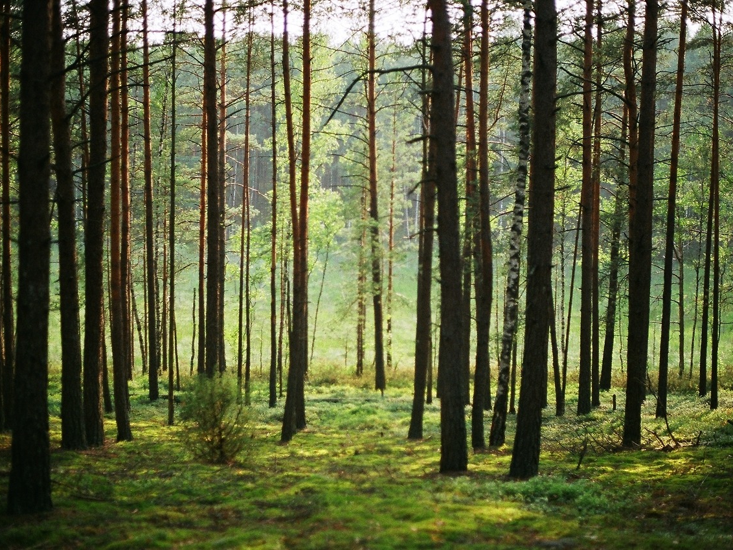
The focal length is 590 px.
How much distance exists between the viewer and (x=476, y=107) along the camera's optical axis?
29.6m

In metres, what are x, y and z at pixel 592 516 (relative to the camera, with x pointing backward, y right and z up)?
(-7.27, 2.78, -2.97)

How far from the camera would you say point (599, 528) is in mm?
6681

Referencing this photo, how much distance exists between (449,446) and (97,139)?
9.07 meters

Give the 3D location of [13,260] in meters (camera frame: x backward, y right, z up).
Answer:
(-29.75, -17.95, 0.76)

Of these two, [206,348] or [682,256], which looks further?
[682,256]

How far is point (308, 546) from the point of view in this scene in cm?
572

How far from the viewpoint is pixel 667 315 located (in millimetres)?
17941

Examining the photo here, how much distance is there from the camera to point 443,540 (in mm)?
5846

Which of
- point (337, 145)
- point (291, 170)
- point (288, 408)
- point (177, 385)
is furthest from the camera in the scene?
point (337, 145)

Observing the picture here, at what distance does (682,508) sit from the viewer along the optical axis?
7.88m

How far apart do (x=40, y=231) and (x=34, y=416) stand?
83.5 inches

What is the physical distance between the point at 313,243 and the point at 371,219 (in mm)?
8148

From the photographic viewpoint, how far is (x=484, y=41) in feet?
53.1

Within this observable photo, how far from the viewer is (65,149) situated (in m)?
10.5

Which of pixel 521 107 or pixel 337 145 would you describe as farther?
pixel 337 145

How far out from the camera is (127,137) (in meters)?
16.0

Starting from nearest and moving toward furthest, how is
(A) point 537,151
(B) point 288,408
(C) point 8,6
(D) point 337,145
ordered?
(A) point 537,151
(C) point 8,6
(B) point 288,408
(D) point 337,145

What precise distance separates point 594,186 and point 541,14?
41.2 ft

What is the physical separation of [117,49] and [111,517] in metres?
12.1

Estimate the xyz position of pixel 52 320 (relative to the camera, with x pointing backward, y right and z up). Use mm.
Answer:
(-45889, -24620, -3606)

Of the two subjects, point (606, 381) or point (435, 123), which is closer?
point (435, 123)

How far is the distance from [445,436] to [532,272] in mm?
3108
